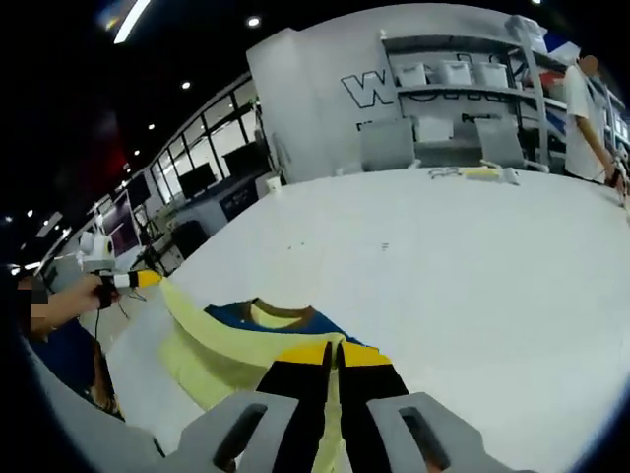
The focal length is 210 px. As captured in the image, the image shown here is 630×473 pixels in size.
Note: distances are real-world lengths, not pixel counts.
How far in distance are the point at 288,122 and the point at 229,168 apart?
1859mm

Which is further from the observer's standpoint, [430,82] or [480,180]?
[430,82]

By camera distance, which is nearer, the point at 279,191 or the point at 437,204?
the point at 437,204

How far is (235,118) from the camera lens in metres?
3.113

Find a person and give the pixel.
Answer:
[586,108]

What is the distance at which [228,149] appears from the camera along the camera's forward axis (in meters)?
3.511

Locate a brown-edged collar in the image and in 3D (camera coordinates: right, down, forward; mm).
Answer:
(282,313), at (-73, 114, 331)

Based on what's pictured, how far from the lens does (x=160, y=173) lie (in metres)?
4.336

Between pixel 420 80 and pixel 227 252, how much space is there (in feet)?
6.603

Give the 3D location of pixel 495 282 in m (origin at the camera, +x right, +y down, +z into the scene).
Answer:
(0.271, 0.058, 0.247)

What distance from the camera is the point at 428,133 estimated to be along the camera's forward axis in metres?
1.623

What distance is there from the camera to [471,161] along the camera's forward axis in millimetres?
1421

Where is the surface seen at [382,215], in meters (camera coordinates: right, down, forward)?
(0.149, -0.080, 0.529)

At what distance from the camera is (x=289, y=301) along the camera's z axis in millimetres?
359

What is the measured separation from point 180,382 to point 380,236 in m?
0.497

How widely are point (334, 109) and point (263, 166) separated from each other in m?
1.183

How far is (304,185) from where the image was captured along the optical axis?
0.997 metres

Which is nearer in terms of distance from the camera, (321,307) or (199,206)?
(321,307)

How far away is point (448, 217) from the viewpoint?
438 mm
